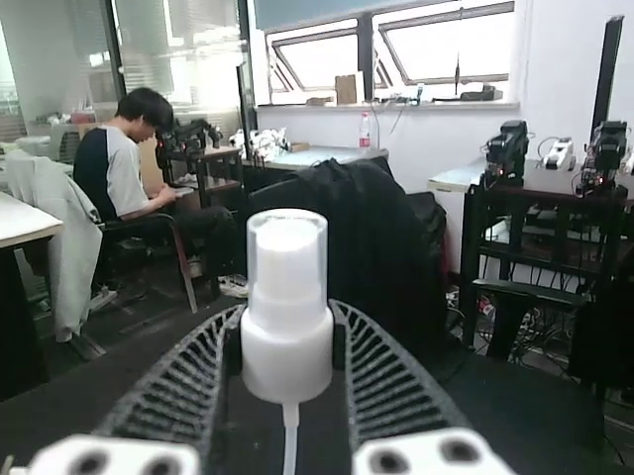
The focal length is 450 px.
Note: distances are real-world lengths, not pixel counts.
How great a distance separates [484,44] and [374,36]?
2.063ft

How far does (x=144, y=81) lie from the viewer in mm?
2881

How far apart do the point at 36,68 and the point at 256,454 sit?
9.303 ft

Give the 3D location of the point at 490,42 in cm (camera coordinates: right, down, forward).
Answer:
(82.4, -87.4, 206.8)

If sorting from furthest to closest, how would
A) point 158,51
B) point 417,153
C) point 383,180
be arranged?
point 158,51 > point 417,153 > point 383,180

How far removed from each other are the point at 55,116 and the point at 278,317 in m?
3.026

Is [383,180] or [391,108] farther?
[391,108]

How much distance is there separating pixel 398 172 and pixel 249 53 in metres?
1.396

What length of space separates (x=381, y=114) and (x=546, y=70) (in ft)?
2.782

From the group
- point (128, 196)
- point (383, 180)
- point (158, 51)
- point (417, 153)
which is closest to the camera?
point (383, 180)

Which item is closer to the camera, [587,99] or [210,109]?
[587,99]

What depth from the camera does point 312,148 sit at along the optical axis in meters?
2.657

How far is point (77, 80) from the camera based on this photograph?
2701 millimetres

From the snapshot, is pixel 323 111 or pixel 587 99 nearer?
pixel 587 99

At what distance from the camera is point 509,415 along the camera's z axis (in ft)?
2.231

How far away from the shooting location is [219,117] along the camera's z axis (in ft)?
10.347

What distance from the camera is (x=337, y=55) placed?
8.769 feet

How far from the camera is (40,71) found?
259.1 centimetres

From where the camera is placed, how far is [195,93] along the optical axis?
3.063m

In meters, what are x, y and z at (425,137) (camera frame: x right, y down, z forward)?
(0.599, -0.500, 2.353)

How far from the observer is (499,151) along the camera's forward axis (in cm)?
127.8

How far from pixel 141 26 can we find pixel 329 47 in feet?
3.920

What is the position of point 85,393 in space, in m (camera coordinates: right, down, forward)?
(-0.299, 0.214, 0.599)
